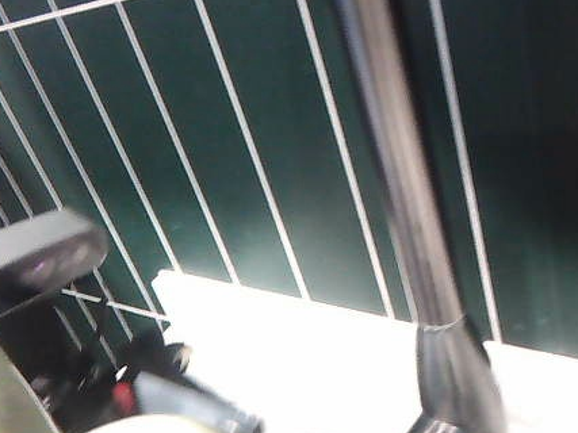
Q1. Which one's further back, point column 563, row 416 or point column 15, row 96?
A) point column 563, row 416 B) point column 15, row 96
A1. B

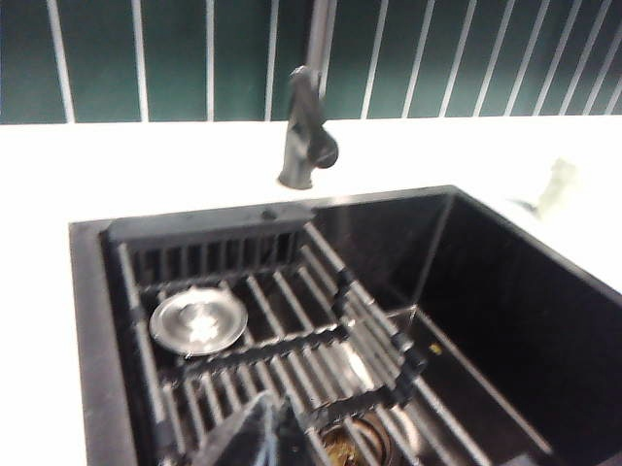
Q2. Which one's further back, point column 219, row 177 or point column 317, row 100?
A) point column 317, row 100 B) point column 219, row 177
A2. B

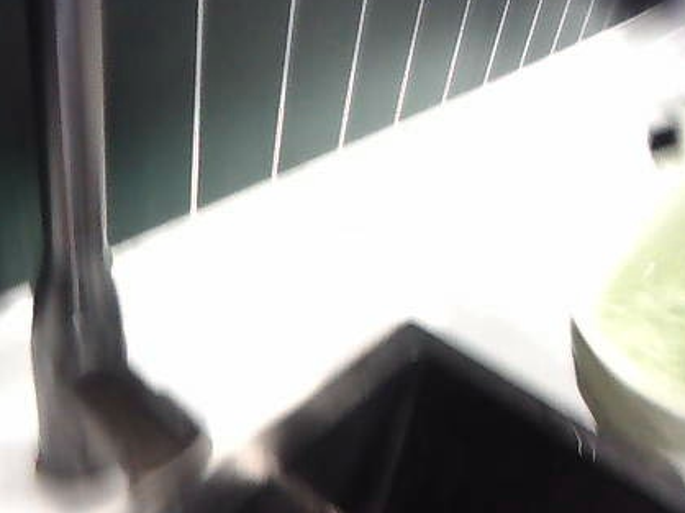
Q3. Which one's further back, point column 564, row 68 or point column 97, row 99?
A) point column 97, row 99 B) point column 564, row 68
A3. B

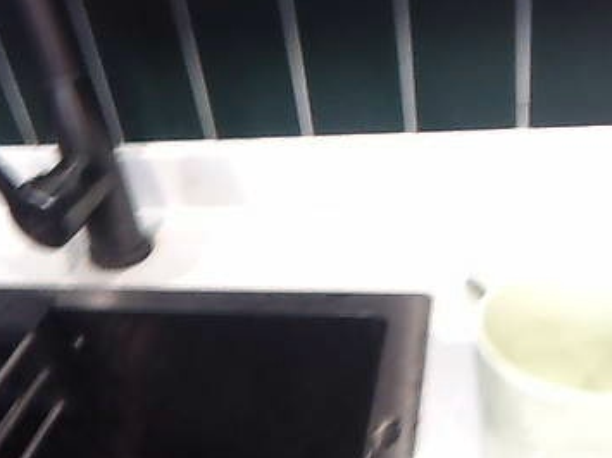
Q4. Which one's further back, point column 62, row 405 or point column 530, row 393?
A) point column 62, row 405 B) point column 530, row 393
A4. A

